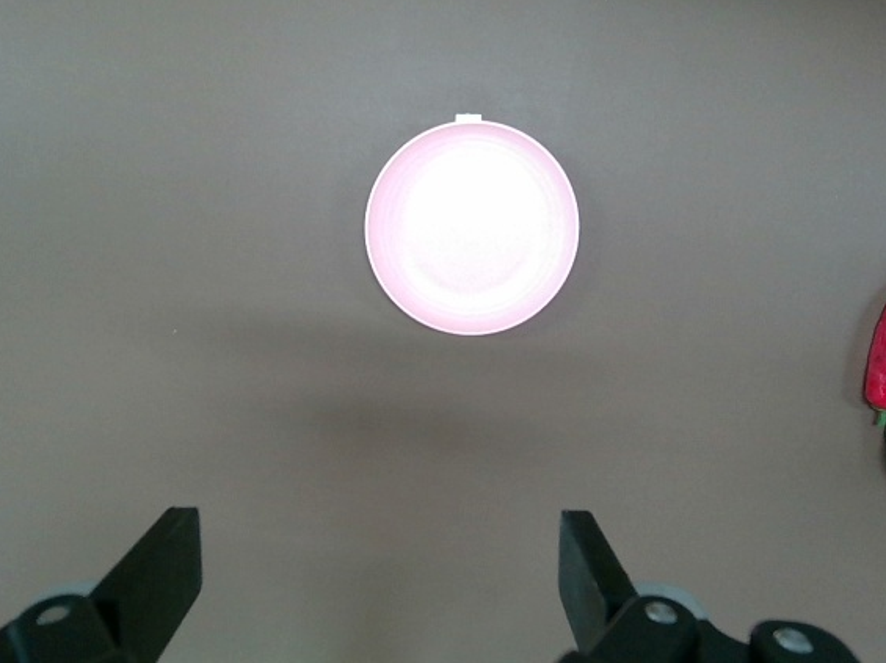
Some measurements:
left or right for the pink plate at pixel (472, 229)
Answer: right
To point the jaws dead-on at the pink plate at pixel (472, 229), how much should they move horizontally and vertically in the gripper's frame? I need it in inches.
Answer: 2.3 to the right, 3.4 up
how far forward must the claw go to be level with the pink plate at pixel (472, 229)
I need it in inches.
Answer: 16.7
